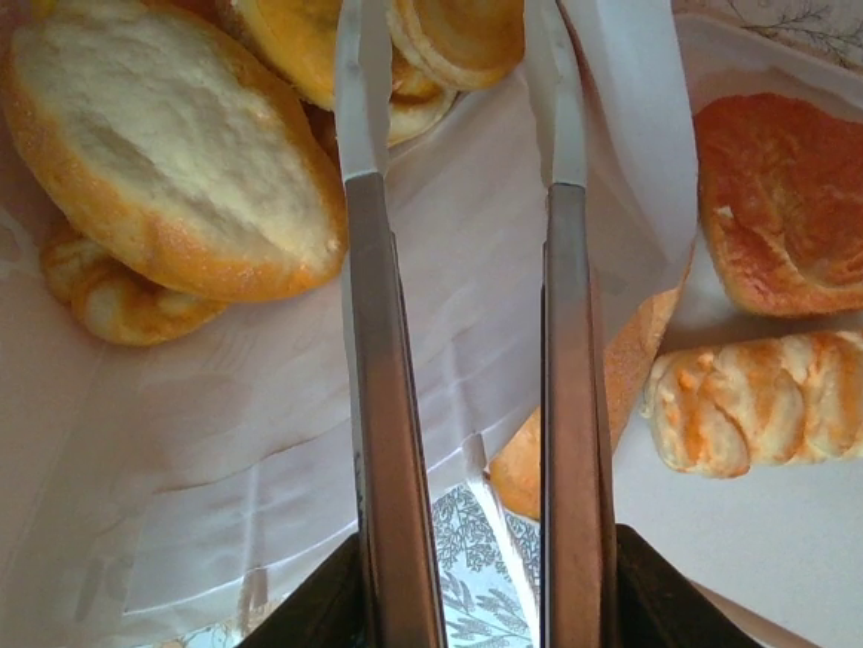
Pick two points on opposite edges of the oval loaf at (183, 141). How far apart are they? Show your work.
Physical size ≈ 9.0 cm
Edges: (104, 248), (249, 54)
Size in pixels = √((249 - 104)² + (248 - 54)²) = 242 px
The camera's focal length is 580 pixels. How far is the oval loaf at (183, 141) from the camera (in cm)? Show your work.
Distance = focal length · physical size / size in pixels = 580 · 9.0 / 242 = 21.6 cm
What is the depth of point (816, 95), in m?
0.292
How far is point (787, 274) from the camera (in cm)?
26.5
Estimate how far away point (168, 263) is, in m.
0.213
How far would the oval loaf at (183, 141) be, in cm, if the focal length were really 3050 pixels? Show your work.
Distance = focal length · physical size / size in pixels = 3050 · 9.0 / 242 = 113.4 cm
